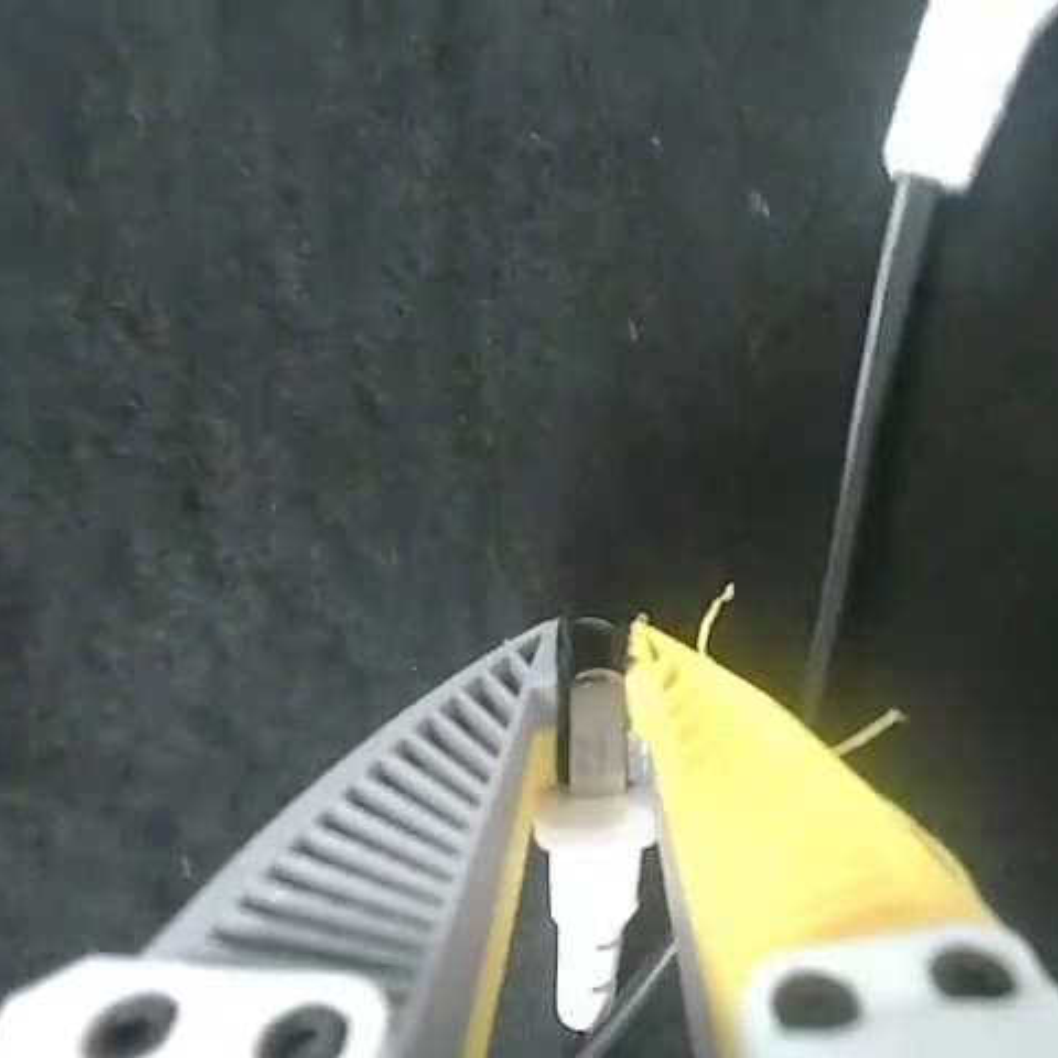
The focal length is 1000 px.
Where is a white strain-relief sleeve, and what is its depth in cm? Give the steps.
Position in the image: (975, 42)
Endpoints: (913, 55), (1003, 102)
Span in pixels = sqrt((1003 - 913)^2 + (102 - 55)^2) = 102 px
True span: about 1.1 cm
Depth = focal length * true span / span in pixels = 1000 * 1.1 / 102 = 10.8 cm
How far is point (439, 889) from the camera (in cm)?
8.6
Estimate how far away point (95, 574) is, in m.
0.126
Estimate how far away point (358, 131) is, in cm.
11.2
